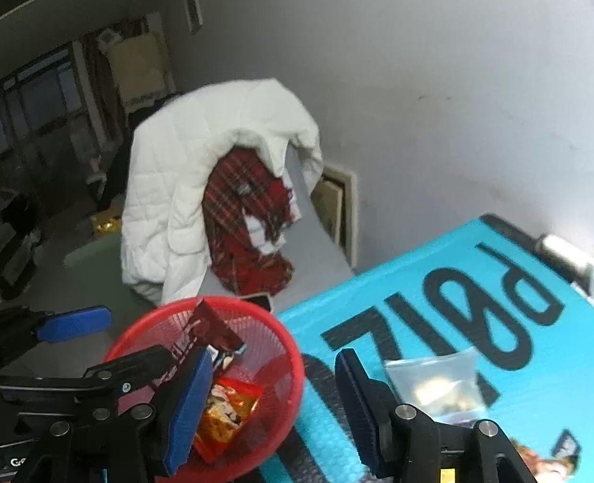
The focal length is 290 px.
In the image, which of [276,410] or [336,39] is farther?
[336,39]

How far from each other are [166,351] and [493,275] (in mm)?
400

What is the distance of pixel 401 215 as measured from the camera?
2.504 feet

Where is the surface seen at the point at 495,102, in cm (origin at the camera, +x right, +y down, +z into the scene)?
(37.1, -27.2, 41.1)

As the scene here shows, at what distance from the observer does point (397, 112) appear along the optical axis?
637 millimetres

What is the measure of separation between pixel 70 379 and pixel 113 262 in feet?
2.924

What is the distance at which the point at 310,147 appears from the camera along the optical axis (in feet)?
2.554

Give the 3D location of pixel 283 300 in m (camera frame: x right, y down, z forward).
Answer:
(-0.035, 0.152, 0.747)

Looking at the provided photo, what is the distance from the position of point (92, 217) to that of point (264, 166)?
2.734 ft

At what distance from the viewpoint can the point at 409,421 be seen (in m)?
0.067

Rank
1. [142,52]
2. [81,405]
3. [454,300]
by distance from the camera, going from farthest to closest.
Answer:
[142,52]
[454,300]
[81,405]

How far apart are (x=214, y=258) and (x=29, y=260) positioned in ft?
8.102

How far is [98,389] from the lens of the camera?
90mm

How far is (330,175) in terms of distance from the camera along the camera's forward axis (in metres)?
0.970

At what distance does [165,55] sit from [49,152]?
6.244 ft

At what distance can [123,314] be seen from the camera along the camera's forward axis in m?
0.933

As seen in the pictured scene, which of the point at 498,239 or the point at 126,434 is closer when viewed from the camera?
the point at 126,434

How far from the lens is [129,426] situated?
0.058m

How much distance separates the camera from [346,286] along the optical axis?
0.347m

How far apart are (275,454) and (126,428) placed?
186 millimetres

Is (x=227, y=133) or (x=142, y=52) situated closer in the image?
(x=227, y=133)

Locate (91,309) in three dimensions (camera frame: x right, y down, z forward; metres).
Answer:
(-0.143, 0.043, 0.164)

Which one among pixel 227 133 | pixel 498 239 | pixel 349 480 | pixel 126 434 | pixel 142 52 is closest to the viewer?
pixel 126 434
